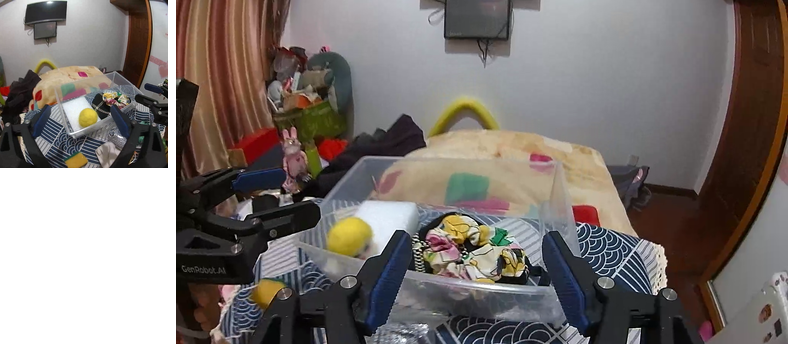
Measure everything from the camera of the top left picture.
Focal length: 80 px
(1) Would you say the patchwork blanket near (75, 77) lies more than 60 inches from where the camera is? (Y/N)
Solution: N
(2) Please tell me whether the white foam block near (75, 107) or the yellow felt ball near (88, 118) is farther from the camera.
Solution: I think the white foam block.
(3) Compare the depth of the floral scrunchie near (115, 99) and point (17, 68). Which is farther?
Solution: It would be point (17, 68).
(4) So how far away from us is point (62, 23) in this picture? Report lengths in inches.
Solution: Somewhere near 42.0 inches.
